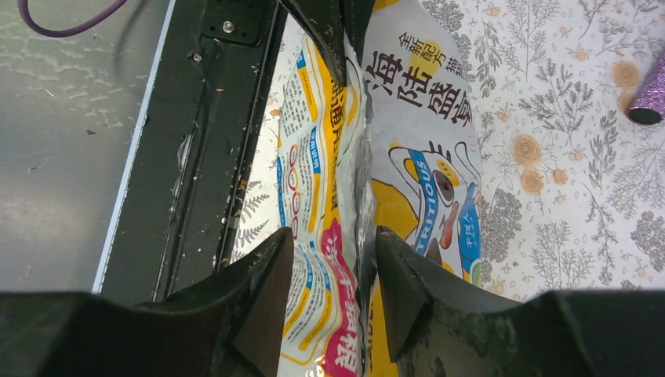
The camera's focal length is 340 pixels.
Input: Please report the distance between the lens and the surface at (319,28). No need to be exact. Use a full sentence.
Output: In camera coordinates, the surface at (319,28) has a depth of 15 cm.
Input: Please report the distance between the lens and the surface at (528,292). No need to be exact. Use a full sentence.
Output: In camera coordinates, the surface at (528,292) has a depth of 41 cm.
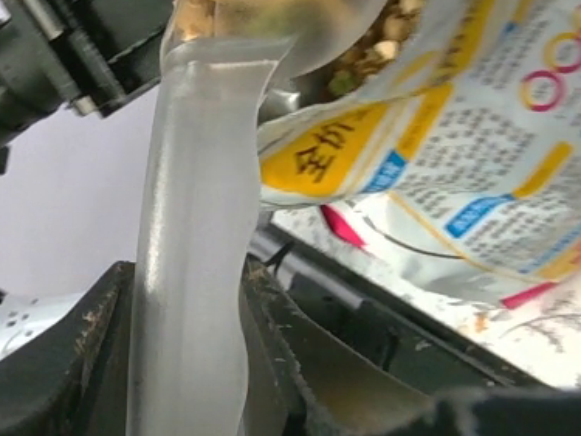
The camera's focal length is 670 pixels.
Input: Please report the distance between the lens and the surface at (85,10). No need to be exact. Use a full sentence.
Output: In camera coordinates, the surface at (85,10) has a depth of 35 cm.
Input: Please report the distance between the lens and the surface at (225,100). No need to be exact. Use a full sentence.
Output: In camera coordinates, the surface at (225,100) has a depth of 13 cm.
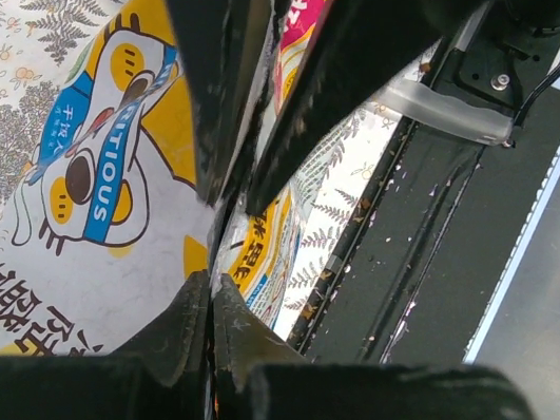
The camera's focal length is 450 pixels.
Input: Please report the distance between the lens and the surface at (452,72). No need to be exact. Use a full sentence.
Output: In camera coordinates, the surface at (452,72) has a depth of 43 cm.
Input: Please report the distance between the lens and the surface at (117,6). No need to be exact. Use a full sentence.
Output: In camera coordinates, the surface at (117,6) has a depth of 41 cm.
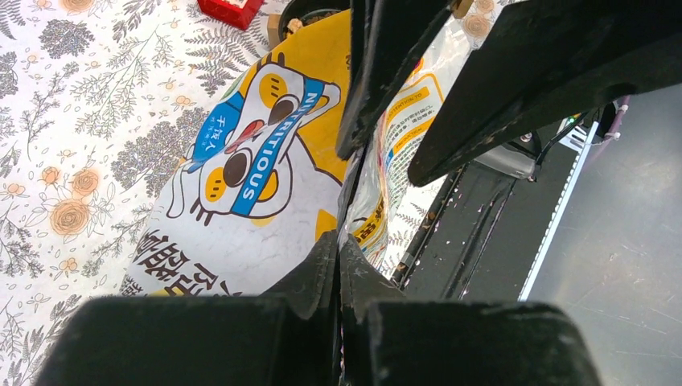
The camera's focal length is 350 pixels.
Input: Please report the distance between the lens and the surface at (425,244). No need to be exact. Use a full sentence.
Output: In camera coordinates, the surface at (425,244) has a depth of 40 cm.
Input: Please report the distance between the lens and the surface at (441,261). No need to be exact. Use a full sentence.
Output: In camera coordinates, the surface at (441,261) has a depth of 40 cm.
